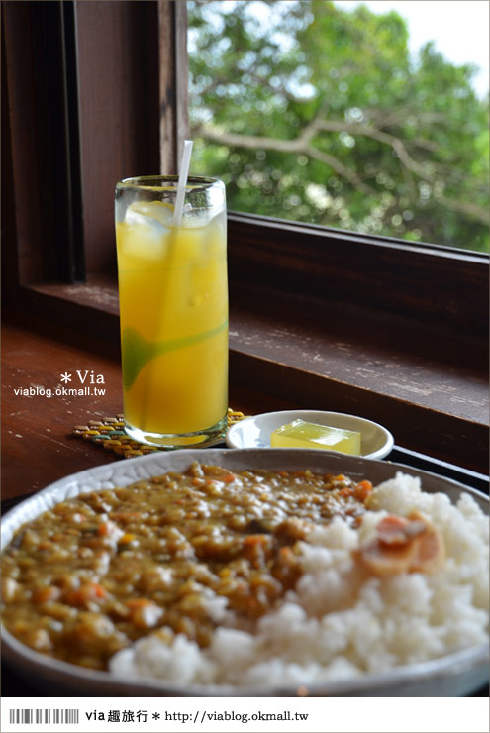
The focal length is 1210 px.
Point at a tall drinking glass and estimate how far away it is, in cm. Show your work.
Position in the image: (173, 309)
Edge pixels: (167, 176), (177, 446)
Size in pixels = √((177 - 167)² + (446 - 176)²) = 270 px
Actual size ≈ 14.9 cm
Distance = focal length · actual size / size in pixels = 1210 · 14.9 / 270 = 66.8 cm
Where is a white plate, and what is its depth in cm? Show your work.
Position in the image: (333, 420)
Edge pixels: (232, 426), (392, 436)
Size in pixels = √((392 - 232)² + (436 - 426)²) = 160 px
Actual size ≈ 9.1 cm
Distance = focal length · actual size / size in pixels = 1210 · 9.1 / 160 = 68.8 cm
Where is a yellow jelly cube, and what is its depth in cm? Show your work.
Position in the image: (316, 437)
Edge pixels: (271, 434), (359, 442)
Size in pixels = √((359 - 271)² + (442 - 434)²) = 88 px
Actual size ≈ 4.8 cm
Distance = focal length · actual size / size in pixels = 1210 · 4.8 / 88 = 66.0 cm
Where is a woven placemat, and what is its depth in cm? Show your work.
Position in the image: (119, 439)
Edge pixels: (71, 433), (244, 417)
Size in pixels = √((244 - 71)² + (433 - 417)²) = 174 px
Actual size ≈ 10.2 cm
Distance = focal length · actual size / size in pixels = 1210 · 10.2 / 174 = 70.9 cm
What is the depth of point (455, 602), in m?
0.490
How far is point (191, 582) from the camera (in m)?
0.505
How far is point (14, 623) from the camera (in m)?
0.487
